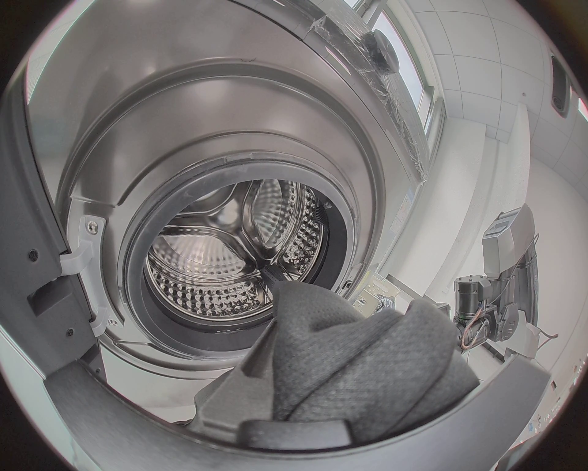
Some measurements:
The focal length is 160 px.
<question>the drum @ <226, 257> or the point at <394, 197> nearer to camera
Tell me briefly.</question>
<answer>The point at <394, 197>, it seems.</answer>
<question>I need to know which of the point at <257, 120> and the point at <345, 259> is farther from the camera. Answer in a sentence.</question>
<answer>The point at <345, 259> is farther.</answer>
<question>How far off is the point at <426, 264> from whoever took this picture? Tell me briefly.</question>
<answer>168.5 cm, roughly.</answer>
<question>Less than 13 cm between the lens and the point at <388, 220>? (yes/no)</question>
<answer>no</answer>
<question>Is it the case that the point at <341, 244> lies farther from the camera than the point at <424, 231>? (yes/no)</question>
<answer>no</answer>
